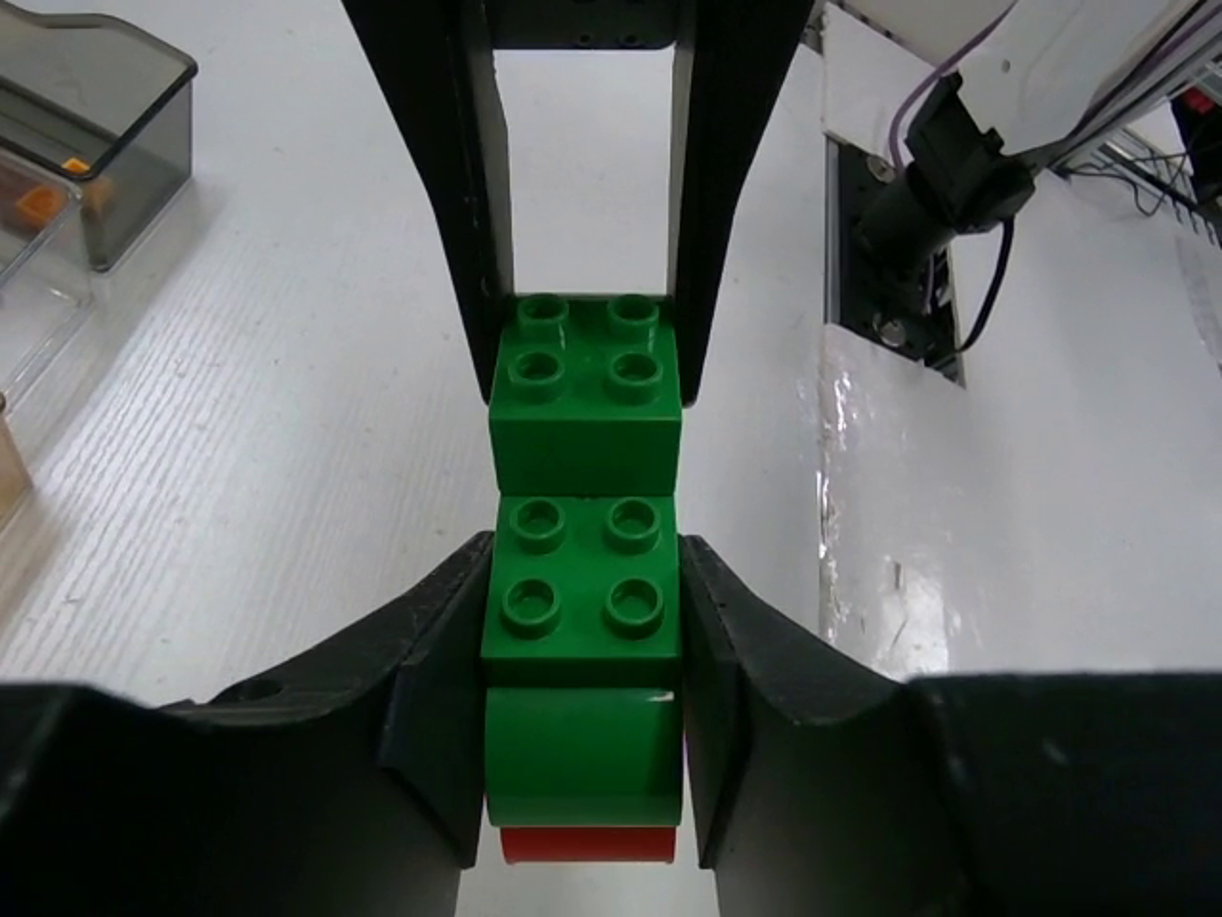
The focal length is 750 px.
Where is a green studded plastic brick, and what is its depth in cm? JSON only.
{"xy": [583, 411], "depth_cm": 12.4}
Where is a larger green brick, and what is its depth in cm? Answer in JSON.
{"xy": [583, 591], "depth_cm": 12.2}
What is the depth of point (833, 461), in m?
0.47
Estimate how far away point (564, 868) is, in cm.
31.0
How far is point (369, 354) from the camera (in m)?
0.36
